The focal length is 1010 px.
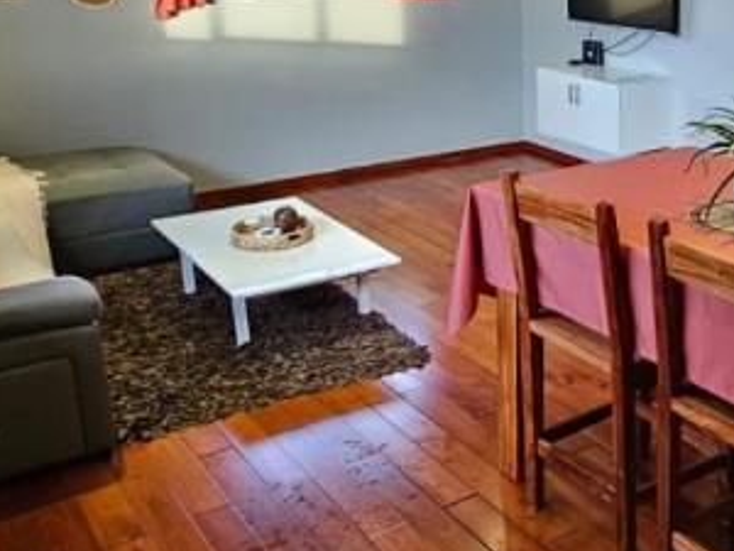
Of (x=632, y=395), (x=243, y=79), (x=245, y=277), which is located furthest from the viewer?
(x=243, y=79)

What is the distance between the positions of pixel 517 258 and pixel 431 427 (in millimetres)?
958

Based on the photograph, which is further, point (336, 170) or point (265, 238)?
point (336, 170)

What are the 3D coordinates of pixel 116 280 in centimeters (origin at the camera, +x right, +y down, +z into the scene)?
(-108, 0, 512)

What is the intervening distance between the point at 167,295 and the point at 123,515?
5.75ft

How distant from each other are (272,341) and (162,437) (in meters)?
0.72

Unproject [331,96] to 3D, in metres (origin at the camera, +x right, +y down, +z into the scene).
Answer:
(-0.17, -1.12, 6.41)

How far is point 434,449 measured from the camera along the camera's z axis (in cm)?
332

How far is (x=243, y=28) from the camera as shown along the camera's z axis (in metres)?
6.07

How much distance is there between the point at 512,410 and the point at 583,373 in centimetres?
76

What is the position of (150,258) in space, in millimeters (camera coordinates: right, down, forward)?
(-978, -104, 5330)

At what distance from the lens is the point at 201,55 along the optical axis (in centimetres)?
602

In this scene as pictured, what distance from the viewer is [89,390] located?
3.37 meters

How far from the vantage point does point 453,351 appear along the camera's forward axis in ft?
13.1

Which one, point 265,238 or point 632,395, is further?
point 265,238

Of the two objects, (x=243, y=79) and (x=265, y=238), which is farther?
(x=243, y=79)

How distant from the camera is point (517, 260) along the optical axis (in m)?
2.69

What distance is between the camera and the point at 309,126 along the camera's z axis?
21.1 feet

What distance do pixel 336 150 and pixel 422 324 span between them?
2.52m

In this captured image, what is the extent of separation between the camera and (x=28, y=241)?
458 centimetres

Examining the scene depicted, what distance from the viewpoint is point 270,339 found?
167 inches

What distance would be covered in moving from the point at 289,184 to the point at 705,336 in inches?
178

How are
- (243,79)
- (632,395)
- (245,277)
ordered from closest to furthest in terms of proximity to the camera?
(632,395) < (245,277) < (243,79)
